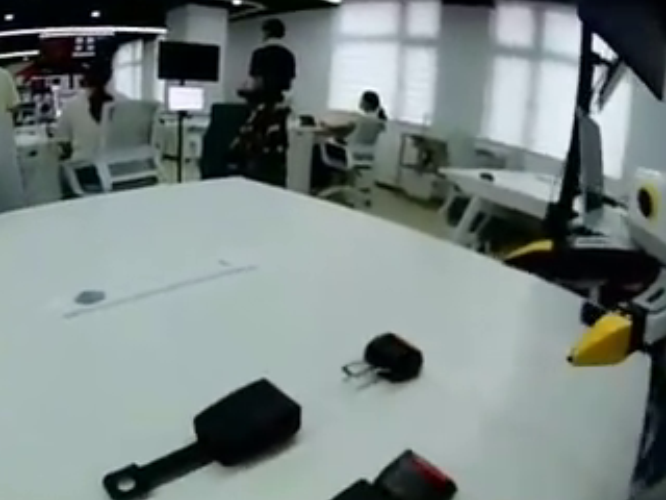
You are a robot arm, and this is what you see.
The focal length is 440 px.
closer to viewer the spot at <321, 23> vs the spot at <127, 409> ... spot at <127, 409>
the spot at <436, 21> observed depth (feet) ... 13.8
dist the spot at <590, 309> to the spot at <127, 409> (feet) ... 2.3
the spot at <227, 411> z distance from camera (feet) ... 1.0
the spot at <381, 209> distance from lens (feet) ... 13.4
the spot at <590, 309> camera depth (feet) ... 2.1
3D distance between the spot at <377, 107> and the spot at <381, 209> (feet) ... 4.0
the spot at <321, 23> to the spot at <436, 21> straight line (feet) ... 5.3
